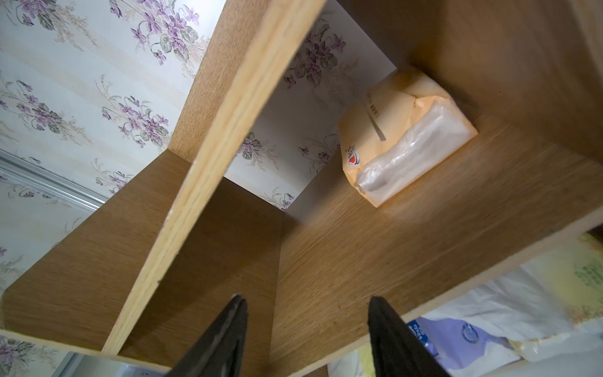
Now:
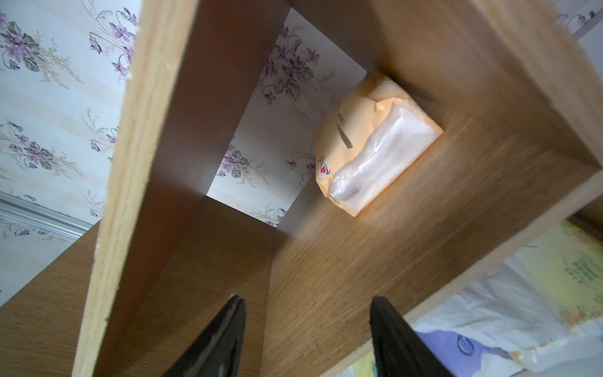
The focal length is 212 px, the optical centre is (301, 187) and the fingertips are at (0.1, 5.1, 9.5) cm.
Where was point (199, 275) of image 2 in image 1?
[214, 251]
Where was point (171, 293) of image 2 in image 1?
[189, 265]
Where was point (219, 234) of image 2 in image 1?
[233, 213]
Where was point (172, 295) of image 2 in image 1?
[191, 267]
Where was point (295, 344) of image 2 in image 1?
[309, 321]
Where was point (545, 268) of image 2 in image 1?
[556, 270]
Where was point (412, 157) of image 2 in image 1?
[443, 155]
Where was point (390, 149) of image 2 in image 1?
[425, 145]
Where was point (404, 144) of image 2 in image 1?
[438, 142]
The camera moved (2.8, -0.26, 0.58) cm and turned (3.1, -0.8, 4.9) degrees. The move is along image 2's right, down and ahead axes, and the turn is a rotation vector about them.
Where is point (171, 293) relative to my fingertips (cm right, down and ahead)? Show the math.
Match in image 1: (189, 265)
Lens distortion: small
Corrected for the turn = (189, 265) rotated by (-3.1, 0.8, -4.9) degrees = (198, 287)
Parallax in x = 198 − 171 = 27 px
Pixels from centre = 198 − 301 = -103 px
Depth = (focal length × move right − pixels from centre × move ahead) / parallax = (212 × 2.8 − (-103) × 0.58) / 27 = (593.6 − (-59.74)) / 27 = 653.34 / 27 = 24.2 cm
Right of the camera ≈ -15.0 cm
Down from the camera ≈ 11.3 cm
Offset = (right, down, depth) − fingertips = (-15.0, 11.3, 24.2) − (0.1, 5.1, 9.5) = (-15.1, 6.2, 14.7) cm
If I closed now, would that point be between the fingertips? no
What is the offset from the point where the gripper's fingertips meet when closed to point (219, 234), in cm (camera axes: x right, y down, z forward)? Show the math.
Match in image 1: (233, 213)
Lens distortion: small
Corrected for the turn = (233, 213) rotated by (-3.1, 0.8, -4.9) degrees = (239, 230)
Parallax in x = 239 − 219 = 20 px
Pixels from centre = 239 − 301 = -62 px
Depth = (focal length × move right − pixels from centre × move ahead) / parallax = (212 × 2.8 − (-62) × 0.58) / 20 = (593.6 − (-35.96)) / 20 = 629.56 / 20 = 31.5 cm
Right of the camera ≈ -12.3 cm
Down from the camera ≈ 6.5 cm
Offset = (right, down, depth) − fingertips = (-12.3, 6.5, 31.5) − (0.1, 5.1, 9.5) = (-12.4, 1.4, 22.0) cm
If I closed now, would that point be between the fingertips? no
